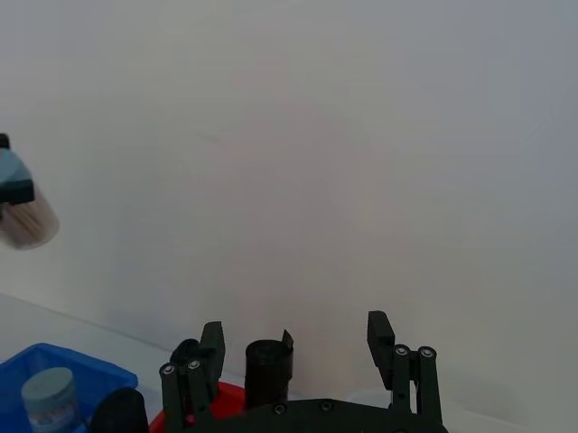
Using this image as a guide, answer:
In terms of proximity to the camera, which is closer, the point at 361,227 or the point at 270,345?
the point at 270,345

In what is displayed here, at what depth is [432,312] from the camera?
0.403 meters

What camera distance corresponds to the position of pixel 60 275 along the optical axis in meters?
0.634

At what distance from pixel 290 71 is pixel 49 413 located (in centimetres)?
46.4

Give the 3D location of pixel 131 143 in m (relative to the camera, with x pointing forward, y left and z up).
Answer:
(0.490, 0.215, 0.101)

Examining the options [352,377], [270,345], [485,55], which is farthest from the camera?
[352,377]

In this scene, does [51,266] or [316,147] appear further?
[51,266]

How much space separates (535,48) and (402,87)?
0.109 meters

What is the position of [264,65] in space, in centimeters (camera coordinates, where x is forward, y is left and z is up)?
(39.0, 2.5, 16.7)

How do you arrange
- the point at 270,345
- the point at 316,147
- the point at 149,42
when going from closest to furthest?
the point at 270,345
the point at 316,147
the point at 149,42

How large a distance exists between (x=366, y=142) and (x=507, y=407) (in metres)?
0.344

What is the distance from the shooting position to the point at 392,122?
0.359 m

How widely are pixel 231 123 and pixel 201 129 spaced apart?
0.044m

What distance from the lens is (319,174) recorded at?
1.326 ft

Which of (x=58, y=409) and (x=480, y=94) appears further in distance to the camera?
(x=58, y=409)

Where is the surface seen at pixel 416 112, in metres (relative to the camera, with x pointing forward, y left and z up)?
(0.348, -0.127, 0.103)

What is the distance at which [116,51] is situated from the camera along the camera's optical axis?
1.488ft

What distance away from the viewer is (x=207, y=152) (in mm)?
450

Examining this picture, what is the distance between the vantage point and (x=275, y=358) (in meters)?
0.348

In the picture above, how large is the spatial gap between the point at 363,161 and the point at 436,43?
127mm

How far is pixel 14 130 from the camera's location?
0.566 meters

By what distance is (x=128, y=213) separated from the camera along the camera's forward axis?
52.9 cm

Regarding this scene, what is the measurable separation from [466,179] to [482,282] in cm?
11.3
